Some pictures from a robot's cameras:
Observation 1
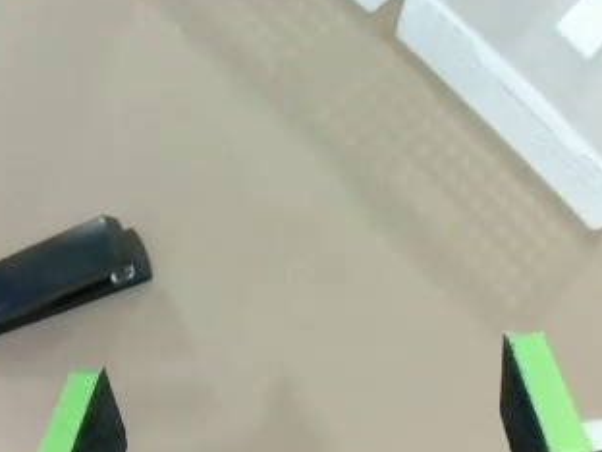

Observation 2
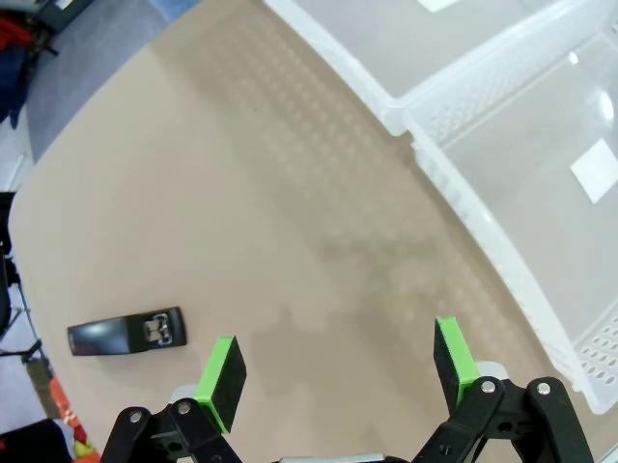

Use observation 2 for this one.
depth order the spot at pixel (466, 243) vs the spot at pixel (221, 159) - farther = The spot at pixel (221, 159).
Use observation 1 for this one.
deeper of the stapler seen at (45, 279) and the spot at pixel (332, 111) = The spot at pixel (332, 111).
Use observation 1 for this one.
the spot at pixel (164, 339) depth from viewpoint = 0.401 m.
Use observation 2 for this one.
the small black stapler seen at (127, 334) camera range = 0.217 m.
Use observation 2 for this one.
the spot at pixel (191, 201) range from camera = 0.282 m.
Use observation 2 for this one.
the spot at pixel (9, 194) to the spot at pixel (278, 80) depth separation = 0.947 m.
